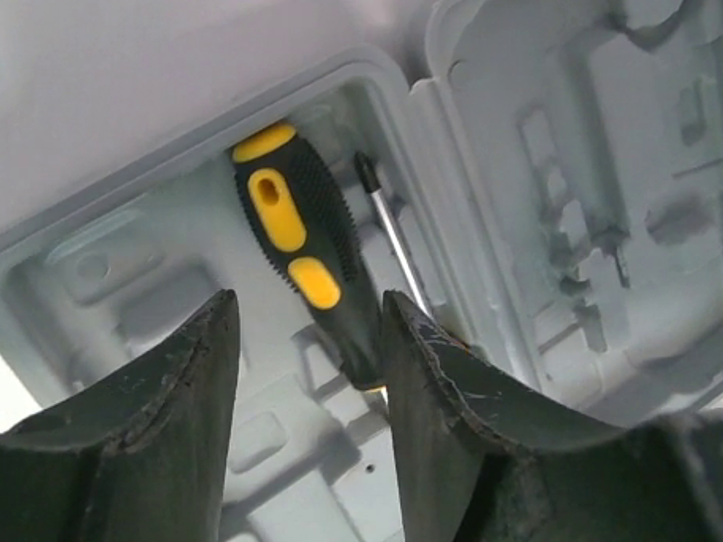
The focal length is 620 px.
Q: From the jaws, how far left or right is the black-and-yellow screwdriver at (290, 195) (m)? Use a full sentence.
A: The side-to-side move that centers the gripper on the black-and-yellow screwdriver is 0.005 m left.
Q: From the jaws, how far left or right is the grey hinged plastic tool case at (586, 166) (m)? Use a full sentence.
A: The side-to-side move that centers the gripper on the grey hinged plastic tool case is 0.097 m right.
Q: How far must I push the gripper forward so the fingertips line up with the grey hinged plastic tool case (m)? Use a full sentence.
A: Along the gripper's pointing direction, the grey hinged plastic tool case lies ahead of the fingertips by 0.074 m.
Q: How far does the hand need to go straight ahead to be even with the black-and-yellow screwdriver (m)? Use a full sentence.
A: To be level with the black-and-yellow screwdriver, the gripper must still advance 0.026 m.
